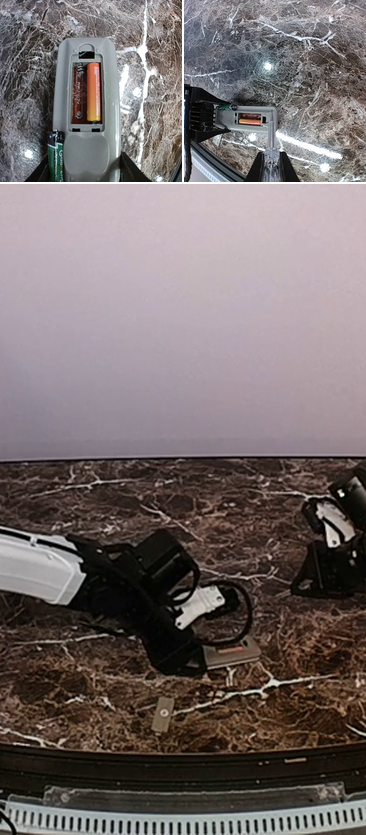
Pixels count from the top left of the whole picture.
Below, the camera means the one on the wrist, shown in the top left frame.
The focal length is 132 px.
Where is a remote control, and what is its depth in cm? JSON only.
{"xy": [86, 151], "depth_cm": 7.5}
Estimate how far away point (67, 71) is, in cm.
8.9
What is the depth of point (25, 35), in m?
0.116
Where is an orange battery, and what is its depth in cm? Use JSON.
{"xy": [94, 92], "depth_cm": 8.3}
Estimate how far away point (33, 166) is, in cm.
10.8
